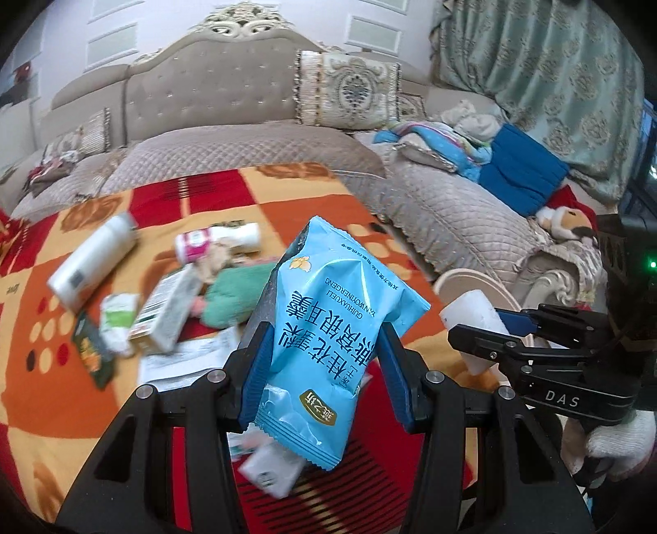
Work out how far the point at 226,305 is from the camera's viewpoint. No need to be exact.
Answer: ~23cm
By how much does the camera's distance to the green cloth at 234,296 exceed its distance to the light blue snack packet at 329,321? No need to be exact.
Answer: ~12cm
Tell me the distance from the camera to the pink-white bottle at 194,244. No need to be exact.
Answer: ~28cm
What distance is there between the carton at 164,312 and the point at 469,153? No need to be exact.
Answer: ~130cm
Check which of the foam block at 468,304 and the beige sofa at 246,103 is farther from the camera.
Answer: the beige sofa
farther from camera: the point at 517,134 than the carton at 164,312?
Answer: yes
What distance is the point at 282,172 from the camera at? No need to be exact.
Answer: ~54cm
